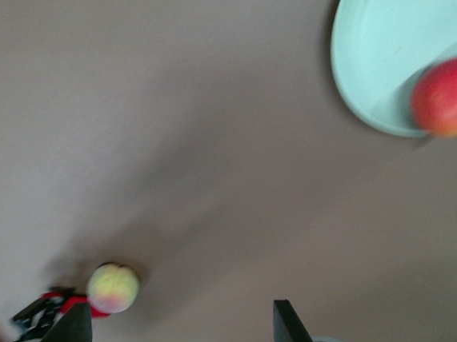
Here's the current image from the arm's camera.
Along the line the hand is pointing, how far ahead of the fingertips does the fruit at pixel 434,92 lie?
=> 16.4 cm
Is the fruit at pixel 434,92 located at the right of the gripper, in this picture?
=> yes
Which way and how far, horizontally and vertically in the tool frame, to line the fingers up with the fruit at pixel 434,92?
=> 24.8 cm to the right, 14.4 cm up
